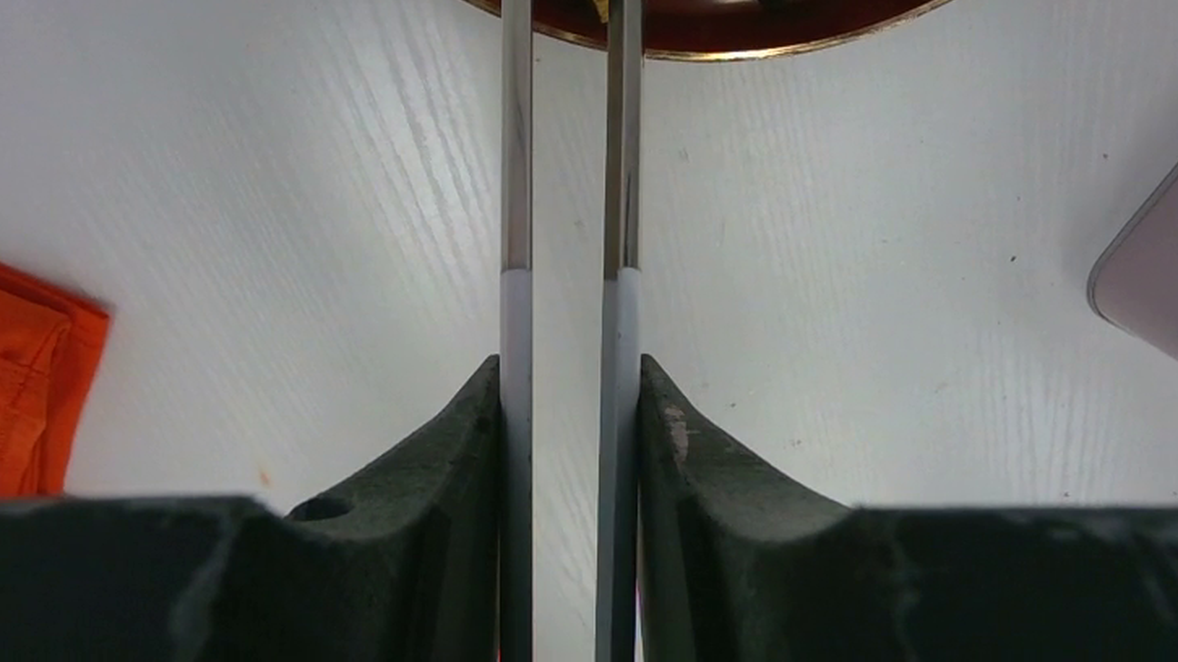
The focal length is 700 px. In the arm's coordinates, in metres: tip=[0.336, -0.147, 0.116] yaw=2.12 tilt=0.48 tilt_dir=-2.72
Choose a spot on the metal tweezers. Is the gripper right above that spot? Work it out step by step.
Metal tweezers: at (614, 625)
Where the gripper would land: (553, 210)
Error right in the image ≈ 0.003 m
Error up in the image ≈ -0.016 m
Image right, in the arm's axes = (cos(yaw), sin(yaw)) = (cos(2.12), sin(2.12)) = (-0.522, 0.853)
Image up, in the arm's axes = (-sin(yaw), cos(yaw)) = (-0.853, -0.522)
Move = error right × image right + error up × image up = 0.003 × (-0.522, 0.853) + (-0.016) × (-0.853, -0.522) = (0.012, 0.011) m
Goal = tip + move = (0.336, -0.147) + (0.012, 0.011) = (0.348, -0.136) m
Distance to move = √(0.012² + 0.011²) = 0.016 m
Lined up (within 0.02 m)? 0.016 < 0.02, so yes
